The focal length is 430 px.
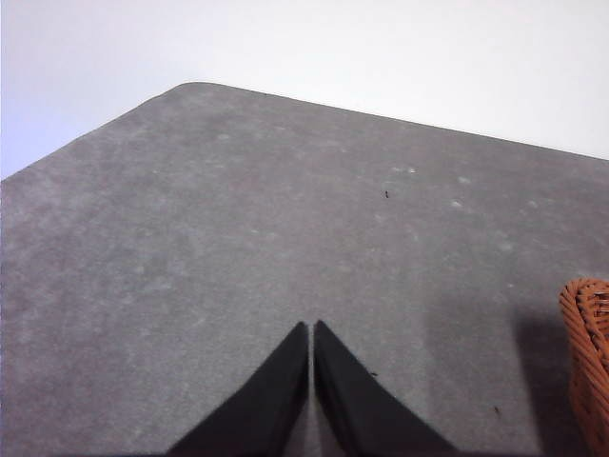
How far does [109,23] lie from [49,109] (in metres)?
0.214

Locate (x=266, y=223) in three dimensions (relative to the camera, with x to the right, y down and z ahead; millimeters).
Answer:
(-46, -4, 400)

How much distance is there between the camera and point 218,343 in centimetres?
27.4

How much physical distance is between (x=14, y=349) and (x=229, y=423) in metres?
0.235

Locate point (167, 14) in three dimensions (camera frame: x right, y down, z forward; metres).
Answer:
(-0.237, -0.339, 0.692)

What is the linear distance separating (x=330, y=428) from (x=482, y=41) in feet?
2.255

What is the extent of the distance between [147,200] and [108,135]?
157mm

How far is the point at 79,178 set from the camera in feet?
1.359

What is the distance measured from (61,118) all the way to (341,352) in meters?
0.882

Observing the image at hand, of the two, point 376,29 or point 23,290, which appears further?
point 376,29

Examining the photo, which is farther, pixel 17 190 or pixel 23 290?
pixel 17 190

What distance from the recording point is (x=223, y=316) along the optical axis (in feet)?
0.963

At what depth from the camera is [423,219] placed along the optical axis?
451 millimetres

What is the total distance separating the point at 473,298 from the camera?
351mm

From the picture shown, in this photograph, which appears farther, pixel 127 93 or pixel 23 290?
pixel 127 93

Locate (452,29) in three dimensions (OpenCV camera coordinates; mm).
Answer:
(201, -295, 644)

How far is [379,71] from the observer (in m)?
0.692

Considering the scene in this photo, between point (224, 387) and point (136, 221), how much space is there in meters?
0.185

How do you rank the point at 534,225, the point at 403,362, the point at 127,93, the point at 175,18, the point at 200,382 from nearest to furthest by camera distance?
the point at 200,382 < the point at 403,362 < the point at 534,225 < the point at 175,18 < the point at 127,93

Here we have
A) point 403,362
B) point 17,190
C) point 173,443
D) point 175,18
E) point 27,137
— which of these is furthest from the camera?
point 27,137

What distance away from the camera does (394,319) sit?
317mm

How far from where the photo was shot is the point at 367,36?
667 mm

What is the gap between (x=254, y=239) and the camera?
37.5 cm
